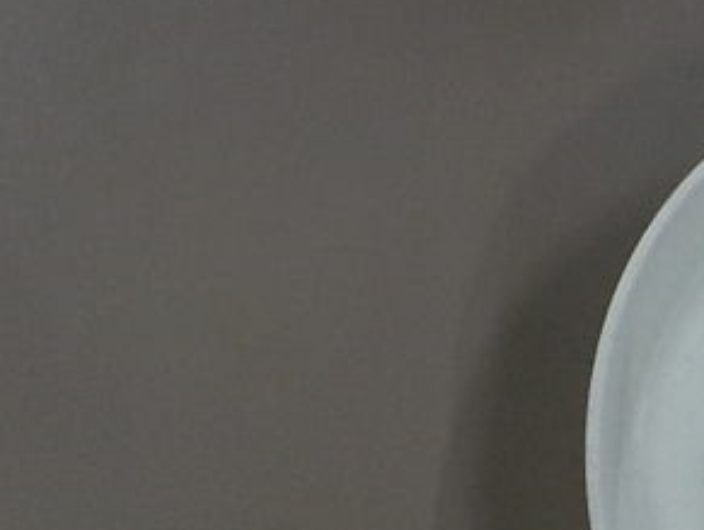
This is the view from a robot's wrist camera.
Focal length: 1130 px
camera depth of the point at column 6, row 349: 11 in
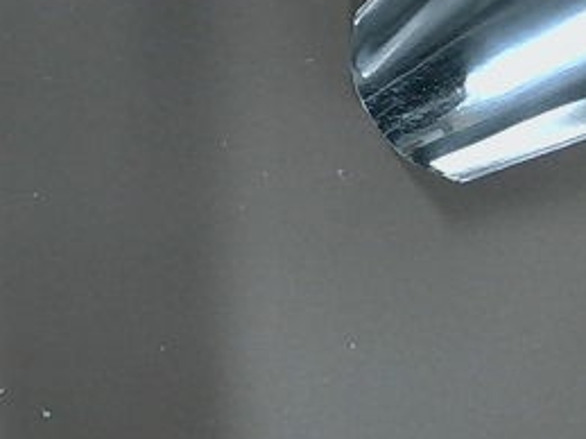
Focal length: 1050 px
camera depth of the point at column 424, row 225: 15 in
